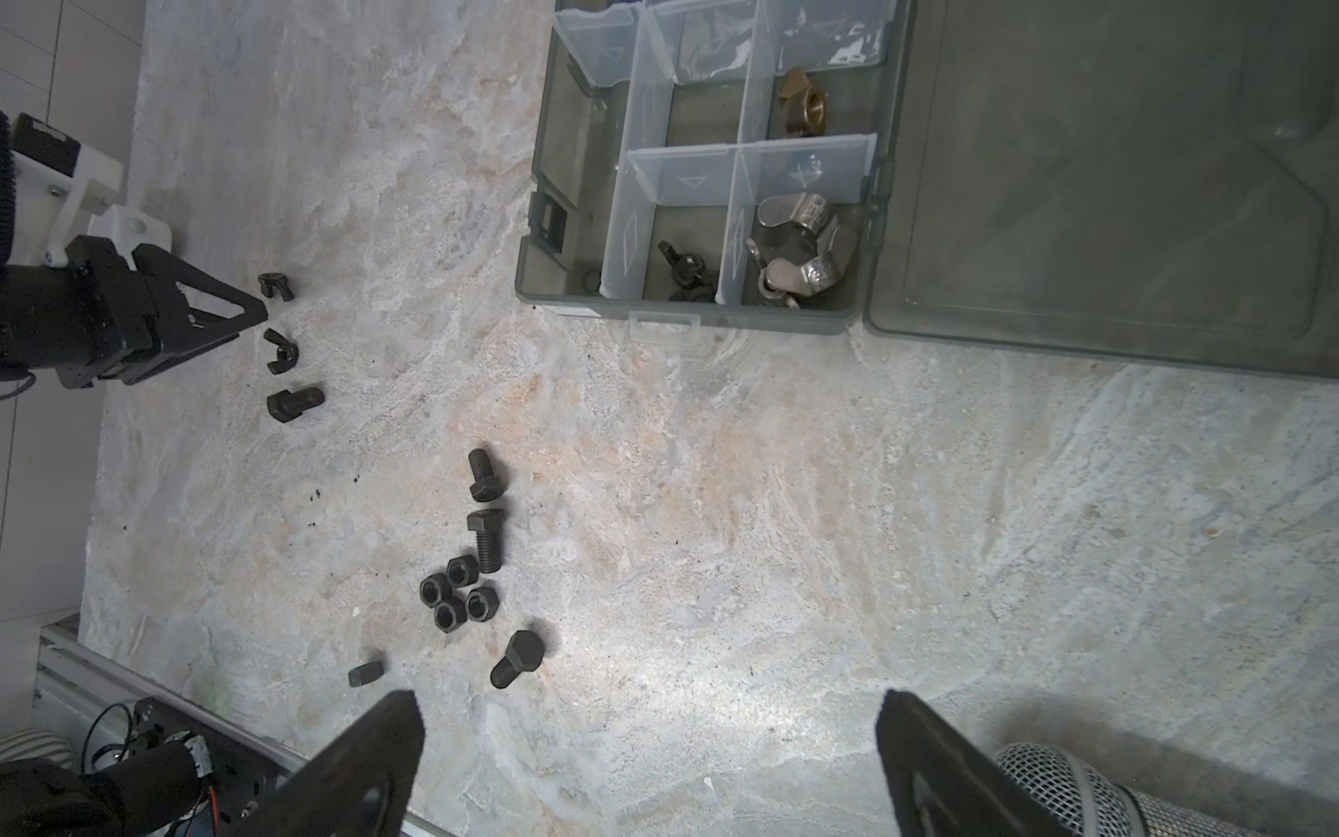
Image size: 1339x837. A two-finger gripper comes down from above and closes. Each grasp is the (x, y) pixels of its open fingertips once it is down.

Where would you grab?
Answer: [[466, 488], [519, 462]]

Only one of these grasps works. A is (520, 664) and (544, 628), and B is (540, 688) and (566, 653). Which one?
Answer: A

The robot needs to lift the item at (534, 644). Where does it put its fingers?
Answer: [[524, 608], [540, 685]]

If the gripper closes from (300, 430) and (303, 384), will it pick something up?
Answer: Yes

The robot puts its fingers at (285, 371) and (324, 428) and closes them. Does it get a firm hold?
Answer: No

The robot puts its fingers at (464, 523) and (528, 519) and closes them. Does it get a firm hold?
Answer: Yes

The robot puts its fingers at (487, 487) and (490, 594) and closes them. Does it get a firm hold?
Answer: No

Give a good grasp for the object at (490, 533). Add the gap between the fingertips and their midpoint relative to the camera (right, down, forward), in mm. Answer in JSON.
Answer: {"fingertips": [[461, 540], [534, 531]], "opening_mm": 64, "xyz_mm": [-110, 60, 343]}

